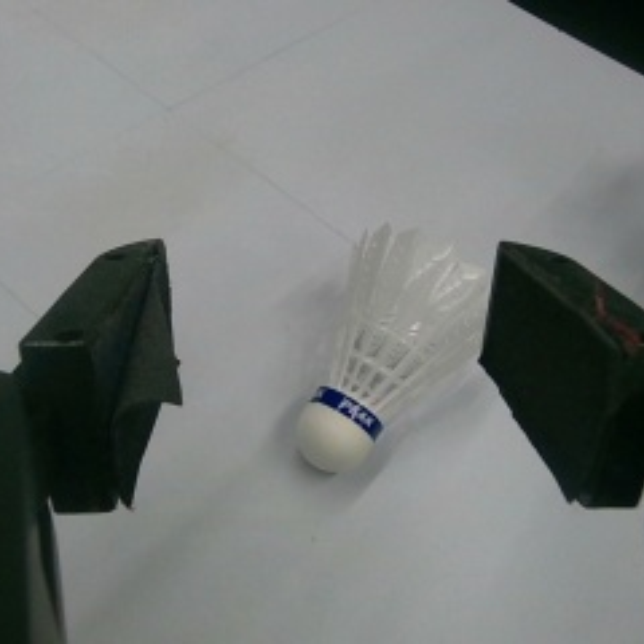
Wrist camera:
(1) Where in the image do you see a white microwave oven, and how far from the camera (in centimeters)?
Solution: not in frame
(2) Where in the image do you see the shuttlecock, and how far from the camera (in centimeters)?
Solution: (395,339), 19cm
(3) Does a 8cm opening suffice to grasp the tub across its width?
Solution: no tub visible
